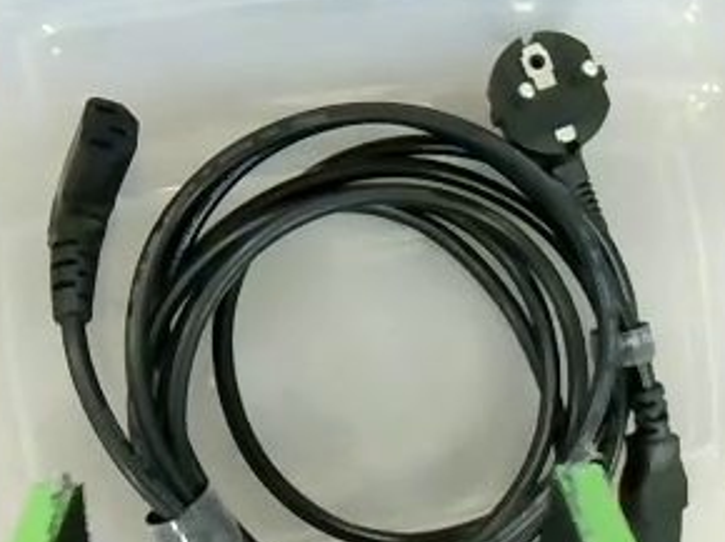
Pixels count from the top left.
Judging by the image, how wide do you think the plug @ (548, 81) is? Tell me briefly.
The physical width of the plug @ (548, 81) comes out to 0.037 m.

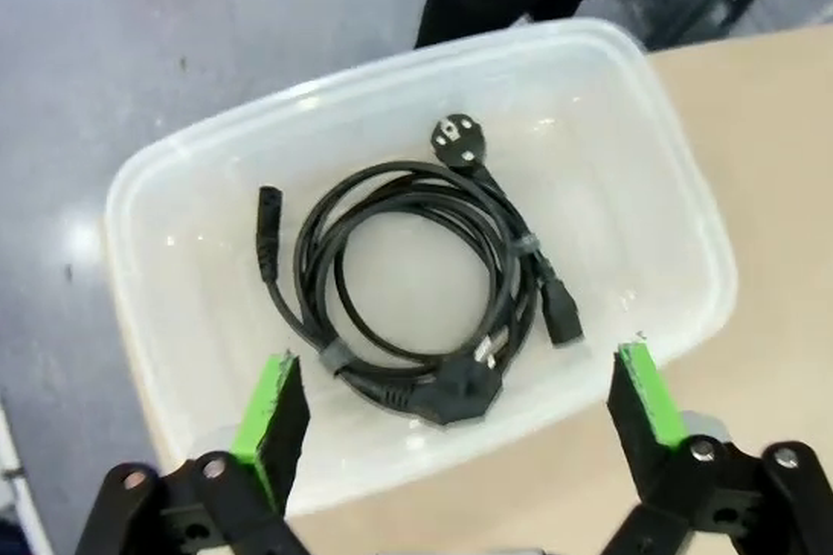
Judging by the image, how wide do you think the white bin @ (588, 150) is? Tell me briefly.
The physical width of the white bin @ (588, 150) comes out to 0.217 m.

